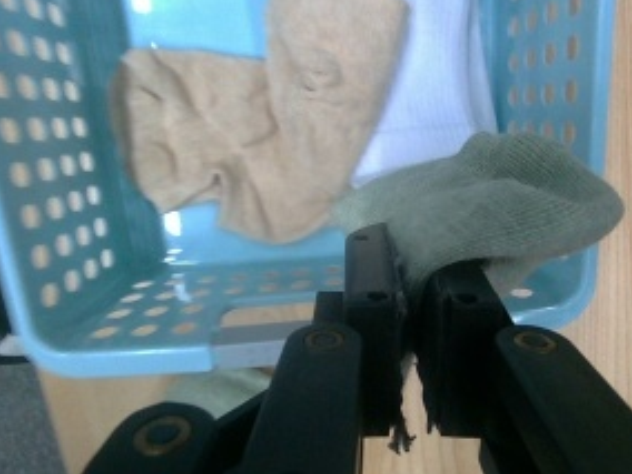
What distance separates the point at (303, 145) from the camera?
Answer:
About 21.2 cm.
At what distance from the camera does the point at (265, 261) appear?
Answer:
About 25.2 cm.
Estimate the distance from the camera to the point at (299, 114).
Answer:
About 20.9 cm.
